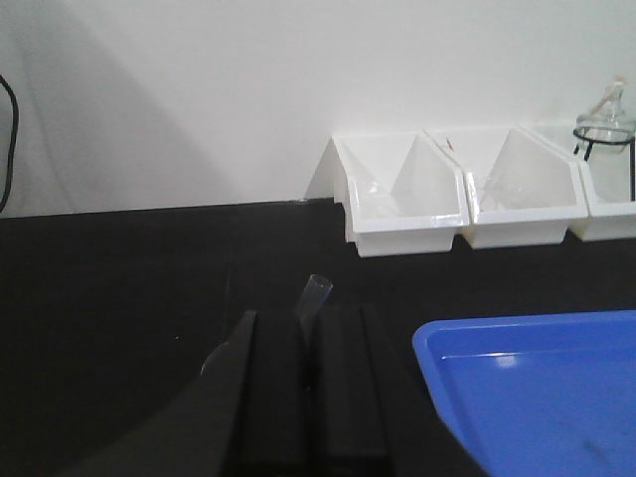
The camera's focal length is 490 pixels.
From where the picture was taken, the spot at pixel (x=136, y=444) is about 0.067 metres away.
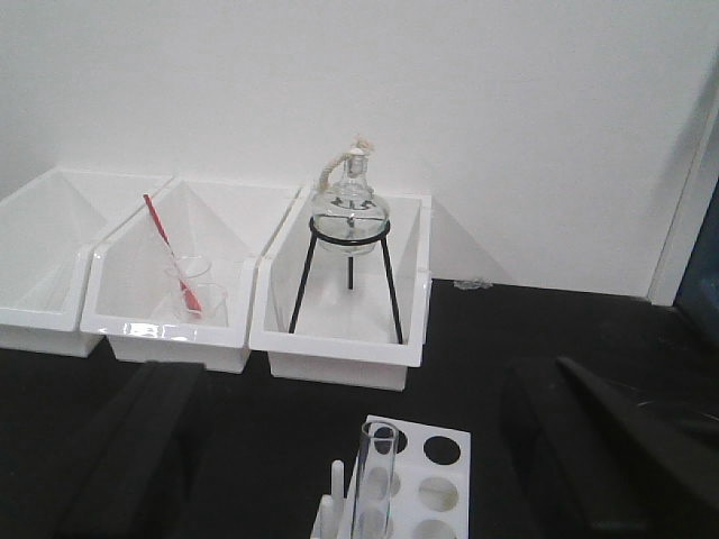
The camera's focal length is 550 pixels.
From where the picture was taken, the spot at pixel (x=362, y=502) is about 0.320 metres away.
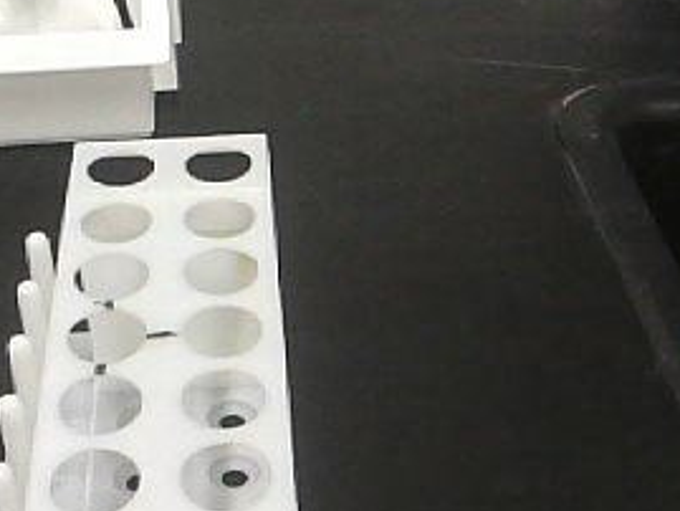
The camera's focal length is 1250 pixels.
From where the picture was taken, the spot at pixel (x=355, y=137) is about 0.630 metres away.
